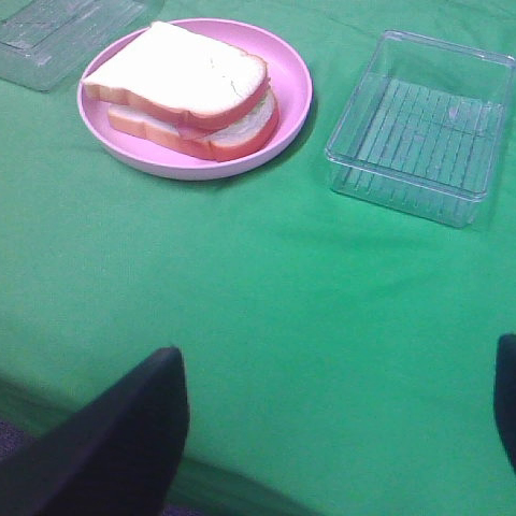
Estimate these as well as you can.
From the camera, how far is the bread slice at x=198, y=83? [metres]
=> Roughly 0.456 metres from the viewpoint.
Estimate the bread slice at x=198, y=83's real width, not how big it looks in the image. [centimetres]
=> I'd put it at 12.6 centimetres.
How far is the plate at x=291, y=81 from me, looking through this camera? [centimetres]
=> Roughly 52.2 centimetres.
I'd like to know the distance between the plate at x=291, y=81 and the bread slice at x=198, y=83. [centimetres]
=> It comes to 10.1 centimetres.
